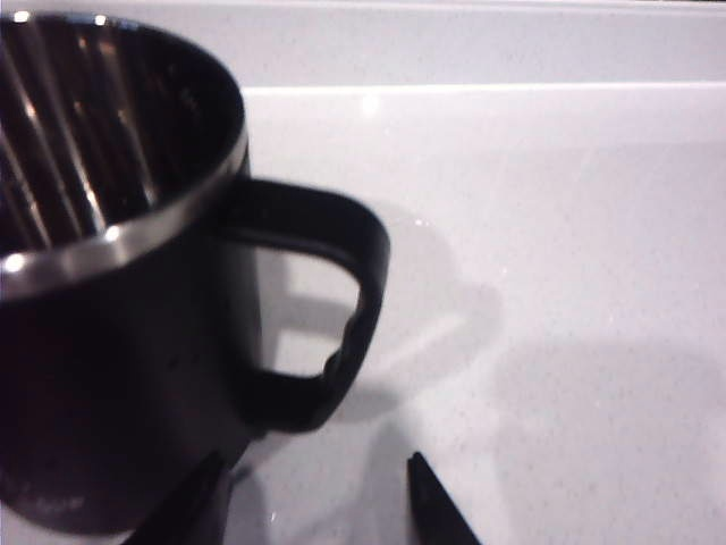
| the mug forward distance from tips along the gripper's pointing direction | 82 mm. |
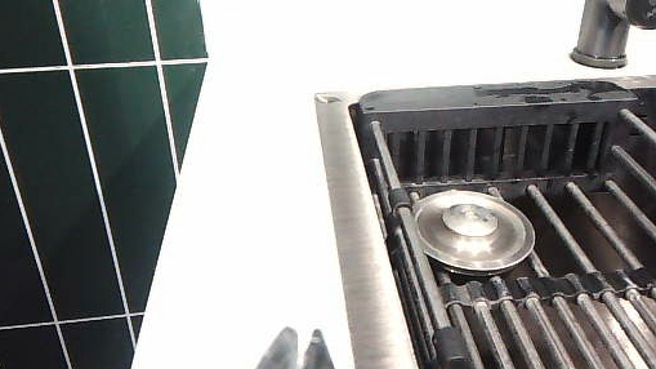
| the round steel drain cover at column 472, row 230 forward distance from tips along the gripper's pointing direction | 239 mm. |
